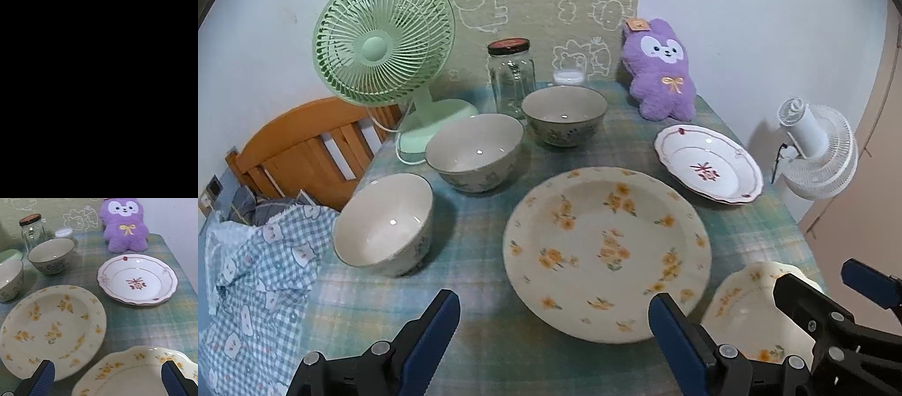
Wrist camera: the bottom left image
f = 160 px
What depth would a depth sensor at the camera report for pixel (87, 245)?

Roughly 53.5 cm

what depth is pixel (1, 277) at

Roughly 38.6 cm

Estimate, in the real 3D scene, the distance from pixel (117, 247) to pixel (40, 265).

Roughly 22.2 cm

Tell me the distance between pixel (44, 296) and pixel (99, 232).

Roughly 35.8 cm

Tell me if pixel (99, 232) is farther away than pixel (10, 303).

Yes

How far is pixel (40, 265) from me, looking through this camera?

Roughly 36.4 cm

